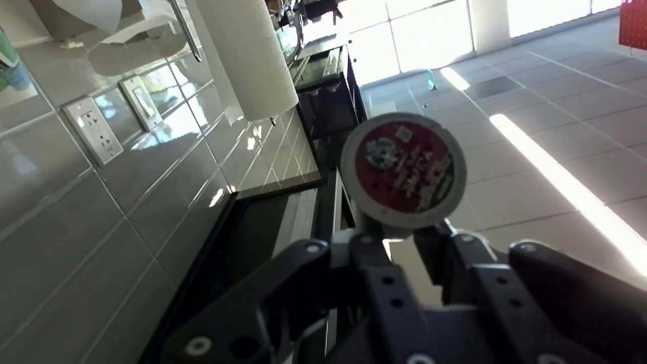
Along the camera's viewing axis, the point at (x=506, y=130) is 2907 mm out.
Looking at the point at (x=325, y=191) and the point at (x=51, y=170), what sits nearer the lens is the point at (x=51, y=170).
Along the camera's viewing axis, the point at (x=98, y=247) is 590 mm out.
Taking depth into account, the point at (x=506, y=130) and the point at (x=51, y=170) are 3006 mm apart.
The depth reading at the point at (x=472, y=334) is 86 mm.
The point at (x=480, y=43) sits 4289 mm from the camera.
